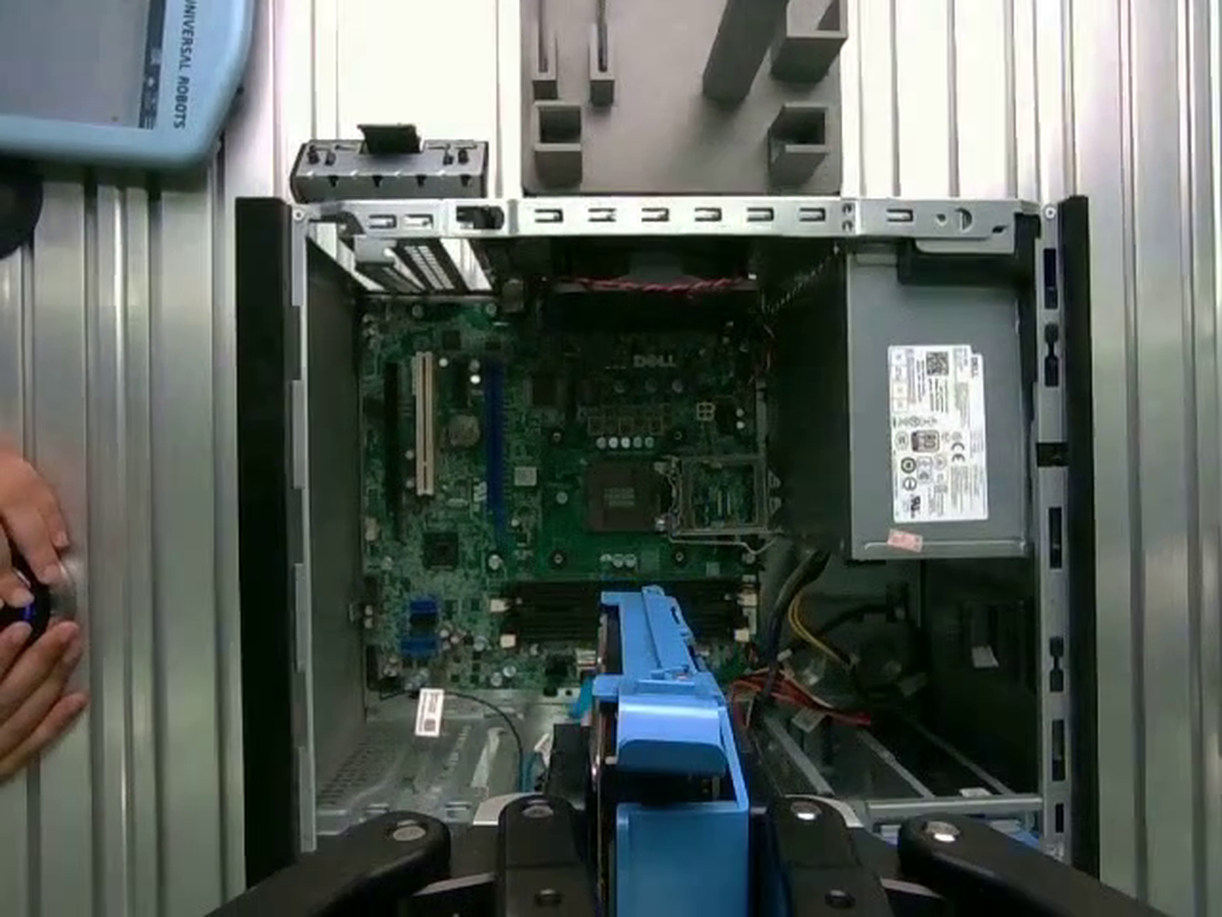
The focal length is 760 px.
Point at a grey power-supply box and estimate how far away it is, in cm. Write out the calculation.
Pixel: (909, 421)
Edges: (904, 283), (904, 556)
Size in pixels = 556 - 283 = 273 px
True size ~ 12.0 cm
Depth = focal length * true size / size in pixels = 760 * 12.0 / 273 = 33.4 cm
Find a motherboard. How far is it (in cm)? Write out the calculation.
Pixel: (554, 463)
Edges: (363, 495), (768, 495)
Size in pixels = 768 - 363 = 405 px
True size ~ 24.5 cm
Depth = focal length * true size / size in pixels = 760 * 24.5 / 405 = 46.0 cm
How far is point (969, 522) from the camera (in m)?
0.331
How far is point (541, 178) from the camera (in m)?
0.473
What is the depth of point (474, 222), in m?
0.310
